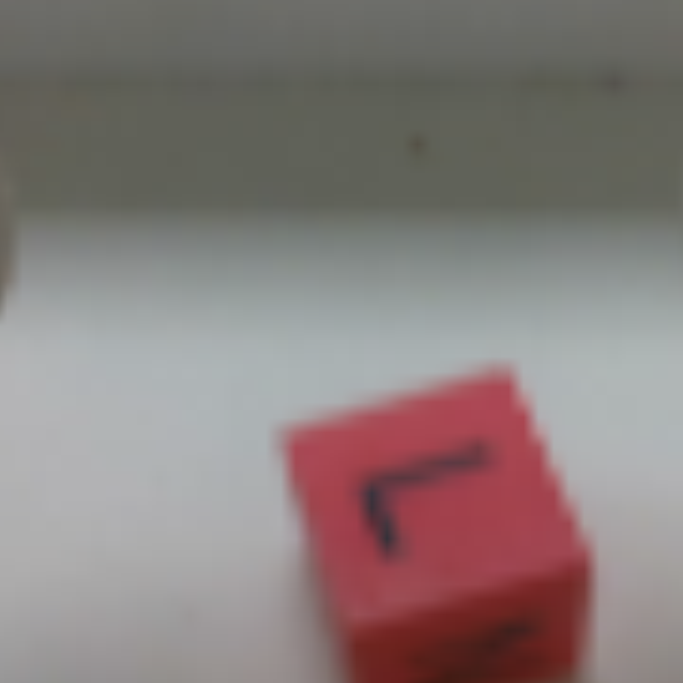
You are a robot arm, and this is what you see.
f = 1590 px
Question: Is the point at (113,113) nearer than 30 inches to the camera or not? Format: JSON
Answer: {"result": true}

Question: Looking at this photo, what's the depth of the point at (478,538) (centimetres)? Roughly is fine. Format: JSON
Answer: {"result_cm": 22}

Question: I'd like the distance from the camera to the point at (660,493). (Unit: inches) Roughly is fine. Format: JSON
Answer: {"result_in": 10}

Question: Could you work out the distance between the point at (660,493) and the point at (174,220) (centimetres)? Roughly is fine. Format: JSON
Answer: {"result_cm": 10}

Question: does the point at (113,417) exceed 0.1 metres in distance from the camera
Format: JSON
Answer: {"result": true}

